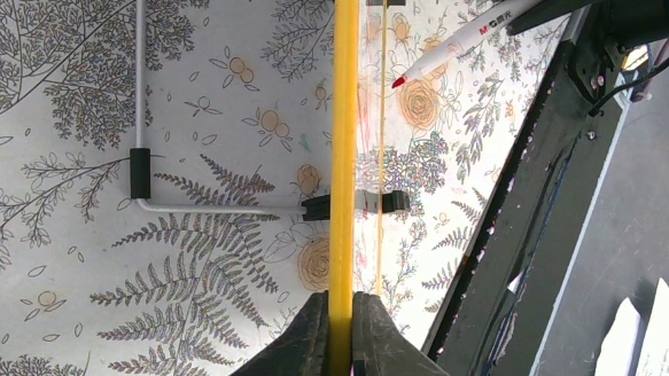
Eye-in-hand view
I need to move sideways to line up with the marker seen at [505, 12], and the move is 6.9 centimetres to the right.
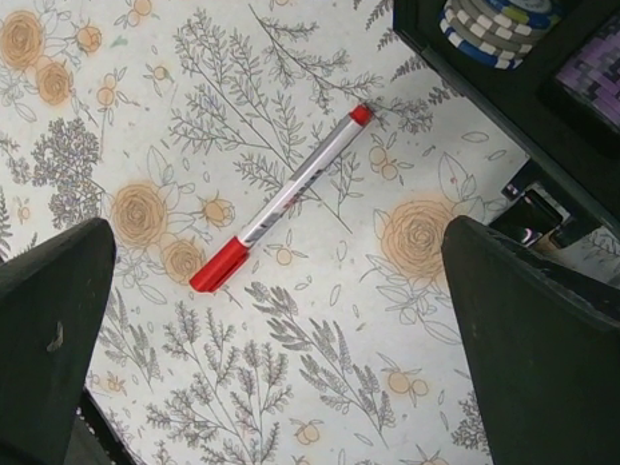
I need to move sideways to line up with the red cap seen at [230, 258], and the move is 2.8 centimetres to the left.
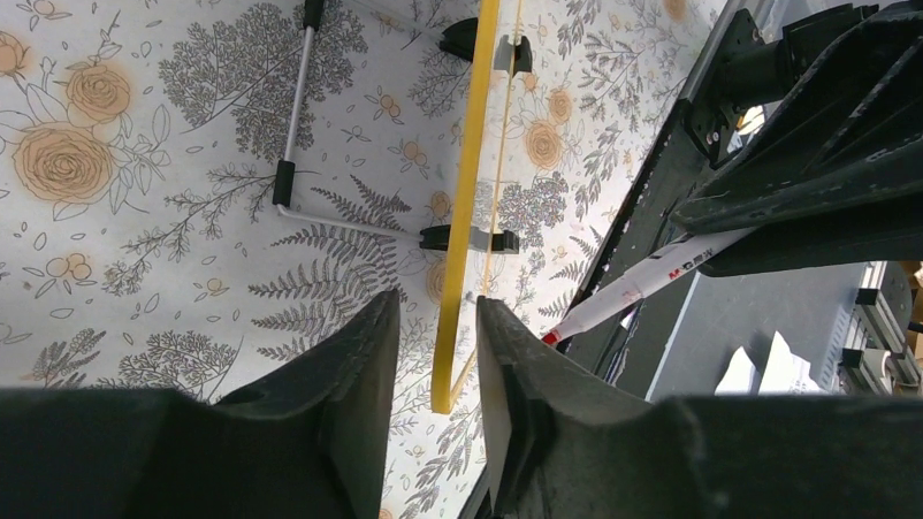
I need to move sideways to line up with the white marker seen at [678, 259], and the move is 7.2 centimetres to the right.
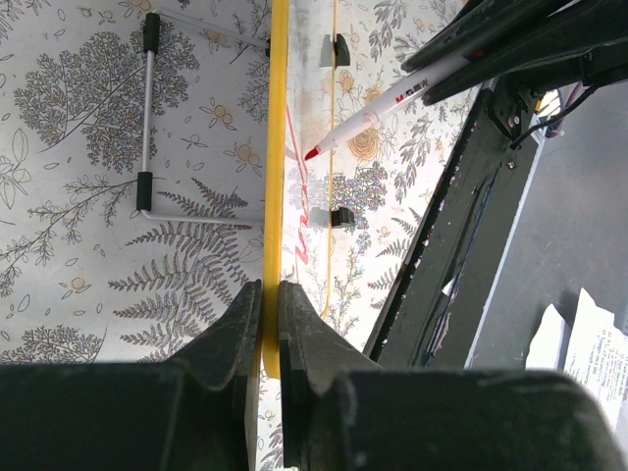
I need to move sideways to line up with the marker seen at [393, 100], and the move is 4.9 centimetres to the right.
